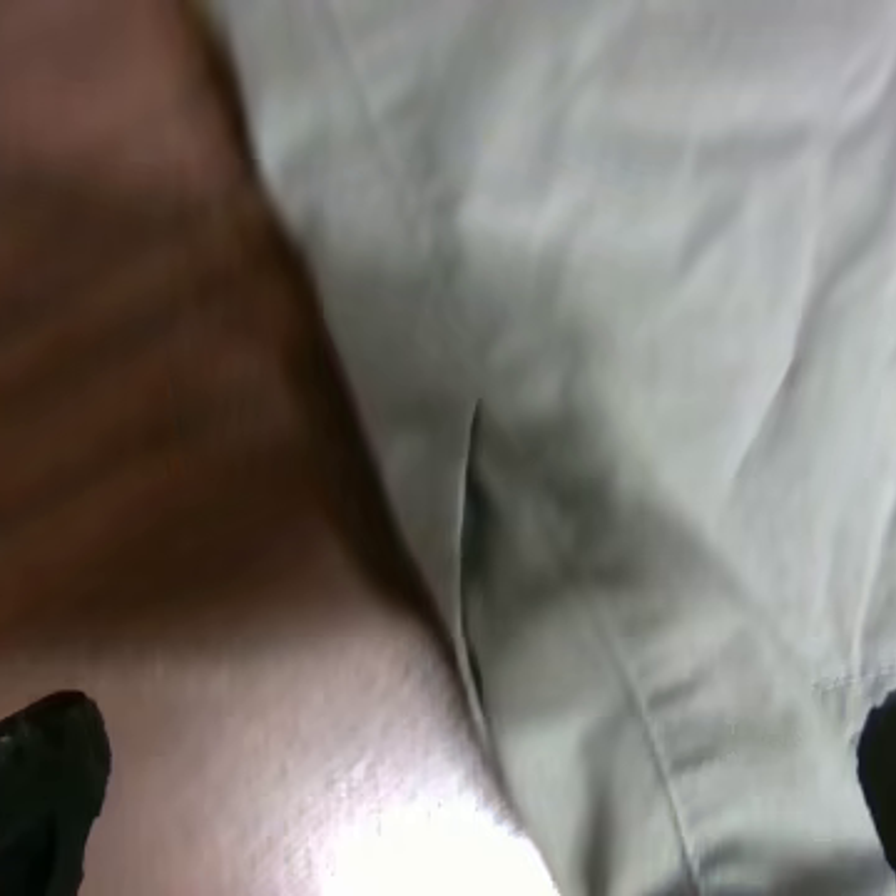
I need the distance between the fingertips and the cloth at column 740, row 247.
144 mm
